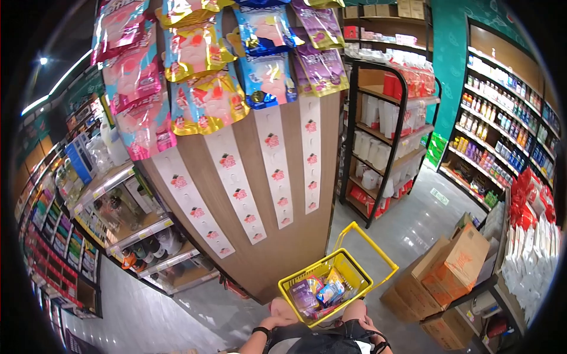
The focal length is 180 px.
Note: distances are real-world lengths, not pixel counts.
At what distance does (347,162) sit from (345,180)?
0.652 feet

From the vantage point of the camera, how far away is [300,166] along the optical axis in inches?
20.28

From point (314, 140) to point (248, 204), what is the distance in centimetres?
25.4

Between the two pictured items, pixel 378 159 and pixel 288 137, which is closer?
pixel 288 137

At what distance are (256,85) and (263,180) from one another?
0.254 metres

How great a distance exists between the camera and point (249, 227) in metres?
0.544

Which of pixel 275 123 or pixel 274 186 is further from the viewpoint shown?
pixel 274 186

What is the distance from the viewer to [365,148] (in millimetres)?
1273

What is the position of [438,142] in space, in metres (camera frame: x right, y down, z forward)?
(2.154, -0.624, 1.952)

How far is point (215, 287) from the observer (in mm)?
1235

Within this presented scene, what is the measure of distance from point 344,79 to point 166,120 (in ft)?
1.196

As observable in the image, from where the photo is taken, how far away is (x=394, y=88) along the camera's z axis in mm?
808

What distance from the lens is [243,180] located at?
0.437 m

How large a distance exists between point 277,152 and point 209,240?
0.327 m

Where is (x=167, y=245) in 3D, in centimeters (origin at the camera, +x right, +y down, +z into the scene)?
(-79.5, 39.1, 92.7)

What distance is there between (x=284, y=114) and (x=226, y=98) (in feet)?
0.563

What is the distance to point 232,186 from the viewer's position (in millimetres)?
429

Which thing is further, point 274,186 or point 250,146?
point 274,186

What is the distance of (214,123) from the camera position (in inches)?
10.48

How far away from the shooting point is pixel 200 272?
1.285 meters

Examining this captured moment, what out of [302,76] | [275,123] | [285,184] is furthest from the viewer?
[285,184]

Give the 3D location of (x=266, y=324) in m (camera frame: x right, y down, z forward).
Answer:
(-0.081, 0.460, 0.464)

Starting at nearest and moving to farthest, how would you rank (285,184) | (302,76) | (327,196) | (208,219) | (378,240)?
1. (302,76)
2. (208,219)
3. (285,184)
4. (327,196)
5. (378,240)
